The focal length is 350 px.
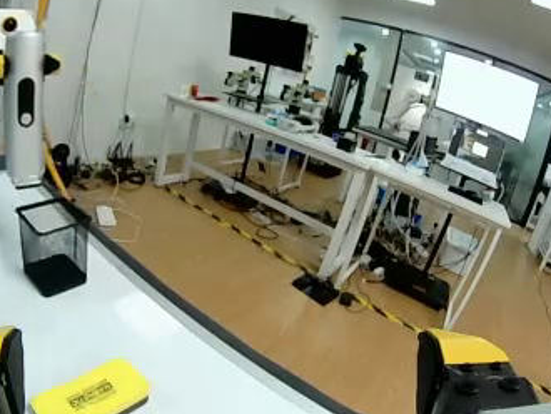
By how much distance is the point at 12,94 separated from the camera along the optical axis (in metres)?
0.294

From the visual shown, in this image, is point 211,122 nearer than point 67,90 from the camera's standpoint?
No

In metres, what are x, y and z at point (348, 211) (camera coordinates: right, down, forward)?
(0.394, 0.025, 1.881)

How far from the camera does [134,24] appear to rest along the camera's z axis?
2.482 metres

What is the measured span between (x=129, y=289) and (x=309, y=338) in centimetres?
131.3

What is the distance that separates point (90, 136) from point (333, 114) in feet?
8.705

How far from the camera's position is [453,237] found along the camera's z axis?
290.6 cm

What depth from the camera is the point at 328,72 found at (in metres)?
5.666

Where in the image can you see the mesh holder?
(54, 247)

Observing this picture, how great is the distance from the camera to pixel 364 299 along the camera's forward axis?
1.980 m

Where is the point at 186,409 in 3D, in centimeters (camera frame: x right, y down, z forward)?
(-7.9, 20.0, 29.6)

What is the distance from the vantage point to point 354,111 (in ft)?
13.961

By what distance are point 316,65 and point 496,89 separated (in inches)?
157.43

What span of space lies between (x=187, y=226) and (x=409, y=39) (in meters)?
4.915

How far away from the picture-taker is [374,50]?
534.0cm

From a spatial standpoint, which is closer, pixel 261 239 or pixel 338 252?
pixel 338 252

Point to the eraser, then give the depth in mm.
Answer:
(90, 401), 240 mm

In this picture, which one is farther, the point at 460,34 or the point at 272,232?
the point at 460,34

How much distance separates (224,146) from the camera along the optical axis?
409.4cm
